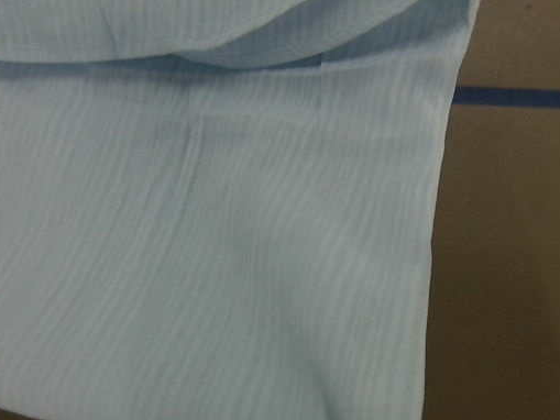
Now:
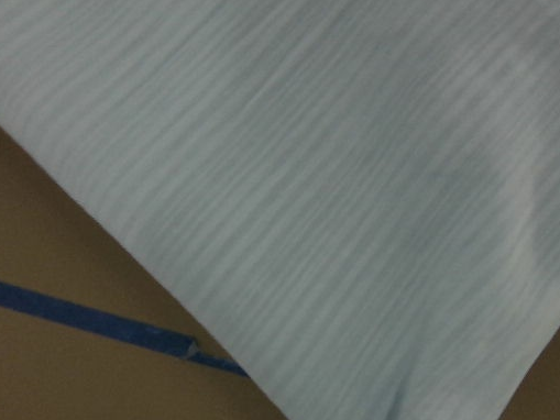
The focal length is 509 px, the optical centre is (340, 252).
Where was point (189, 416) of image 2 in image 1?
out of view
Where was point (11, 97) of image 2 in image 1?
out of view
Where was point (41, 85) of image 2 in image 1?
out of view
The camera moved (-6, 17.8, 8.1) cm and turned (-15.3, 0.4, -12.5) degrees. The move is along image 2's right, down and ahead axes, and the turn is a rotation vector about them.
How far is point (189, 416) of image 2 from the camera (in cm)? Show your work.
Match in image 1: out of view, so can't triangulate
Depth by eye ≈ 20.8 cm
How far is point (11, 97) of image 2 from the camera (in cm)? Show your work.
Match in image 1: out of view, so can't triangulate
Depth by eye ≈ 18.1 cm
